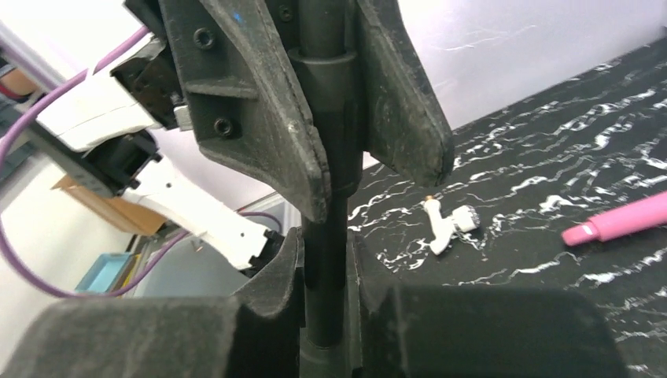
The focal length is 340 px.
Not the pixel distance, the real one: how far is the spot at (333,120) from the spot at (644,299)?
A. 467 millimetres
B. 267 millimetres
A
What distance separates the spot at (488,269) from the spot at (54,115)?
A. 374 millimetres
B. 815 millimetres
C. 1202 millimetres
D. 552 millimetres
D
The spot at (161,105) is how far from the camera?
A. 126 millimetres
B. 63 millimetres
C. 252 millimetres
D. 502 millimetres
C
Along the viewing direction, how far away is the spot at (560,16)?
A. 622 millimetres
B. 1168 millimetres
A
quick q: the spot at (488,269) farther from cam than the spot at (115,194)?
A. No
B. Yes
B
Quick check: how far is the spot at (560,16) from the spot at (161,105)?
A. 354 millimetres
B. 2840 millimetres
C. 1419 millimetres
D. 709 millimetres
D
Find the depth of the spot at (54,115).
A. 600 millimetres
B. 1058 millimetres
C. 193 millimetres
D. 340 millimetres
D
Depth to the spot at (644,299), please.
A. 375 millimetres
B. 201 millimetres
C. 700 millimetres
A
